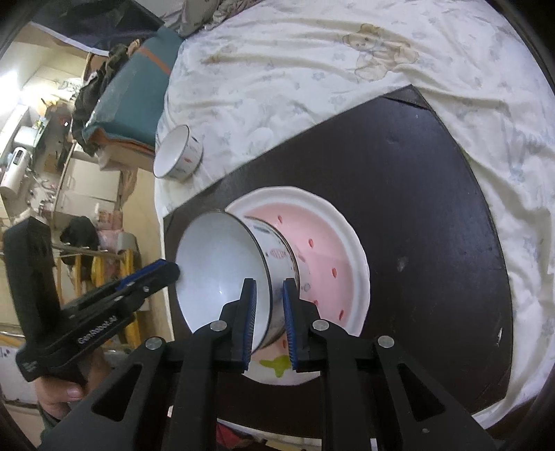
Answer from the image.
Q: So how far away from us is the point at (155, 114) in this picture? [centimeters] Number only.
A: 50.6
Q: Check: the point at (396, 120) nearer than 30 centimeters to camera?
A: Yes
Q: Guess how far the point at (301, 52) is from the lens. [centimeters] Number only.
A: 27.9
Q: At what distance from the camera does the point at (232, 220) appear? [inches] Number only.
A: 6.2
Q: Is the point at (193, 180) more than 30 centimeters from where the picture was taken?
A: Yes
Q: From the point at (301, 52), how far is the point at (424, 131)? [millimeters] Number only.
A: 262
